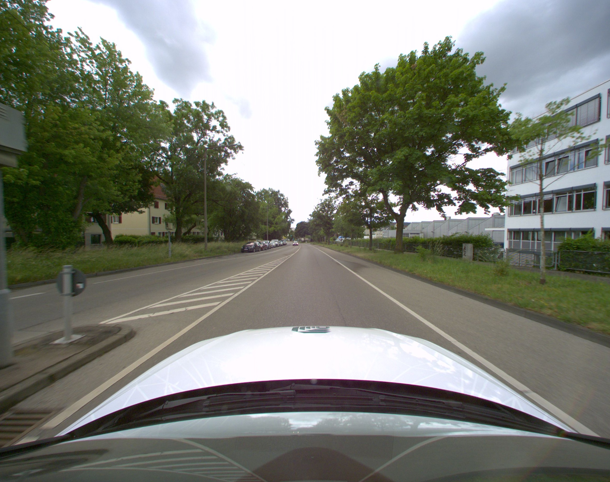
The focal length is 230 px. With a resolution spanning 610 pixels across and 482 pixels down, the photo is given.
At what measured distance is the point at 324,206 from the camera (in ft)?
183

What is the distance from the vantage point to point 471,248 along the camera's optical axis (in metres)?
15.5

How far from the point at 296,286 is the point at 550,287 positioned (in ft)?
22.2

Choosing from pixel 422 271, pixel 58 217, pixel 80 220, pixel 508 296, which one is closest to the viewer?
pixel 508 296

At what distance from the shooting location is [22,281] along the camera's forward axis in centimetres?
883

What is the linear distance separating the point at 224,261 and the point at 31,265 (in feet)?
31.4

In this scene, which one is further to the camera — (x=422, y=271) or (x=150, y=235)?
(x=150, y=235)

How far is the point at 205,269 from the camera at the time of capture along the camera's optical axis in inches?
519

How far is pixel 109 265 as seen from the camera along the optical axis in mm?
12439

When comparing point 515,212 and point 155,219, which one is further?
point 155,219

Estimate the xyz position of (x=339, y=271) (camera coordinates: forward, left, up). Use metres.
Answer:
(11.44, -1.68, -1.49)

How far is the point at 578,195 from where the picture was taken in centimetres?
2240

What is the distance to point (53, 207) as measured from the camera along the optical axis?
12.1m

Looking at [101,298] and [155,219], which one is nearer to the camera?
[101,298]

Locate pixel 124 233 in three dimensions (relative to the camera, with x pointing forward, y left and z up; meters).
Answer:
(41.83, 32.27, 1.40)

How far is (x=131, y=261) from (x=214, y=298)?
35.7ft

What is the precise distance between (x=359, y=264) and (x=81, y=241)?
54.6 ft

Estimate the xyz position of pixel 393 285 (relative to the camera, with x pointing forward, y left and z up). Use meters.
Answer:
(7.75, -2.97, -1.49)

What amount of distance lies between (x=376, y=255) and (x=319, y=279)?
988 centimetres

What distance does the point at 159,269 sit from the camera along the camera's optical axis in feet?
45.1

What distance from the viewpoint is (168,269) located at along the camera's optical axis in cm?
1389

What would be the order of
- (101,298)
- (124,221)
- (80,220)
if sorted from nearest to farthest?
(101,298), (80,220), (124,221)

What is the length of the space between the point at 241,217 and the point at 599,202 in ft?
144
